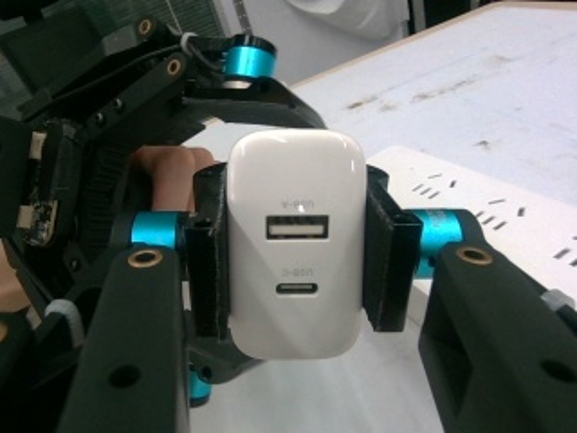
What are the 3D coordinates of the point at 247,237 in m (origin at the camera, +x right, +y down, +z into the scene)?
(-0.010, 0.005, 0.097)

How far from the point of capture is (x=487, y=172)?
0.930 feet

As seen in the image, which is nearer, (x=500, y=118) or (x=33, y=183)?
(x=33, y=183)

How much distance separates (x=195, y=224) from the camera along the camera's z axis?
0.082 metres

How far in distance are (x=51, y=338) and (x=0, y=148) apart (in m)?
0.094

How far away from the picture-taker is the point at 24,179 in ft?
0.445

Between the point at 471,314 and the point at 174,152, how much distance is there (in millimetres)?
144

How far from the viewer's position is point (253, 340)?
0.100 m

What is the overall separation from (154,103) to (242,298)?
0.072m

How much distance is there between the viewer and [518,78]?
0.383m

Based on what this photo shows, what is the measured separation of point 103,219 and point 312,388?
0.124 m

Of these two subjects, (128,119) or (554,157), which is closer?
(128,119)

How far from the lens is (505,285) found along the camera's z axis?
0.232ft

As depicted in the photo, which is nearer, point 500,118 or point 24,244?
point 24,244

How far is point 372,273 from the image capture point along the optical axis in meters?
0.097

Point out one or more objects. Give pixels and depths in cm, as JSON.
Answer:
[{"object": "white USB charger", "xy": [294, 242], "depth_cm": 9.7}]

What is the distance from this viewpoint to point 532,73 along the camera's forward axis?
383mm

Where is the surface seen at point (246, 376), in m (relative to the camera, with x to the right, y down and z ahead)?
(-0.023, 0.084, 0.204)
